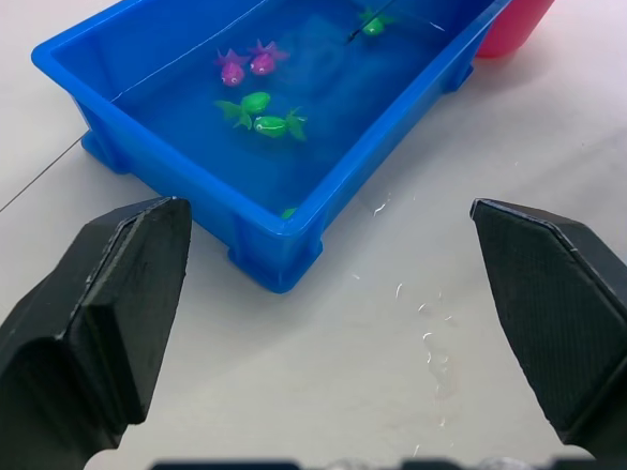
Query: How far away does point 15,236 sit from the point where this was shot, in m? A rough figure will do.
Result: about 0.27 m
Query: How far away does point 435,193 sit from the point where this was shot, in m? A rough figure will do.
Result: about 0.32 m
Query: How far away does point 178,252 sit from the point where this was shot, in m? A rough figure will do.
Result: about 0.09 m
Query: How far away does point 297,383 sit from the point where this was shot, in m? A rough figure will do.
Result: about 0.24 m
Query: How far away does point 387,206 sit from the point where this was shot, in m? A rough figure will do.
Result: about 0.31 m
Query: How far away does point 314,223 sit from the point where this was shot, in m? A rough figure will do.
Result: about 0.23 m
